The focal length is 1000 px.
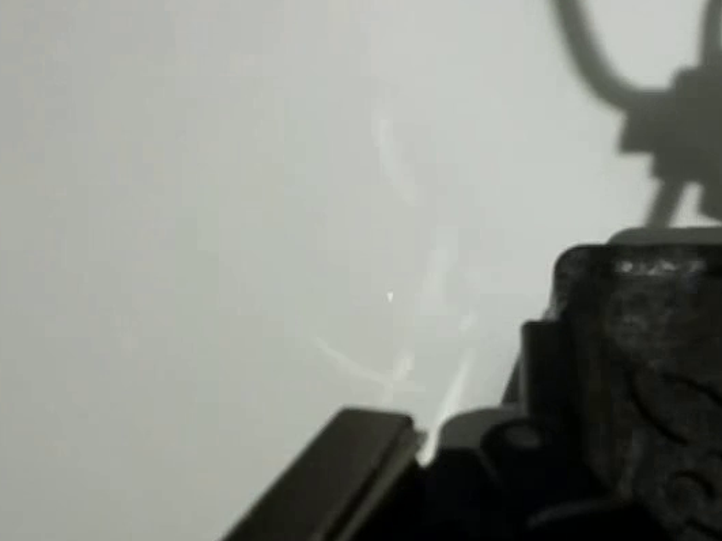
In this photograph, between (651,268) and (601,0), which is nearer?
(651,268)

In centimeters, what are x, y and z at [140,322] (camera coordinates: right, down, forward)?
(-6.6, 1.6, 32.3)

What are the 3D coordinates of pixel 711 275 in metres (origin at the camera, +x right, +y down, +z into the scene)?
(0.059, 0.001, 0.161)

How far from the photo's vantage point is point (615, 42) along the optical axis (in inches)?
14.54

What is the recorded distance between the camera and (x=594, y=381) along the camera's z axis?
0.151 meters

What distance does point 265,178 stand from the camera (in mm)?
333

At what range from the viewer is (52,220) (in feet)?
1.062

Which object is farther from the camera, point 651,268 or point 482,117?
point 482,117

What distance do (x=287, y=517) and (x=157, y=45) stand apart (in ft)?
0.821

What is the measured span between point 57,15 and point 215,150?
63 mm

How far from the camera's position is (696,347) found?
0.153 m

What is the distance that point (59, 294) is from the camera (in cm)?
32.1

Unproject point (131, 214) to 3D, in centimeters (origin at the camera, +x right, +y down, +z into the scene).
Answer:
(-6.9, -1.7, 32.5)

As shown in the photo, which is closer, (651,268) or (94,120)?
(651,268)

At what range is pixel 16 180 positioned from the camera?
0.326 meters

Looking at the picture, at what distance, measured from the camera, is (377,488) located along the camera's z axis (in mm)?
112

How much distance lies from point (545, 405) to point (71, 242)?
8.74 inches

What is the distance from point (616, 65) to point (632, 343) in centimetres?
23.8

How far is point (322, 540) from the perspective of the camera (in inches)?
4.09
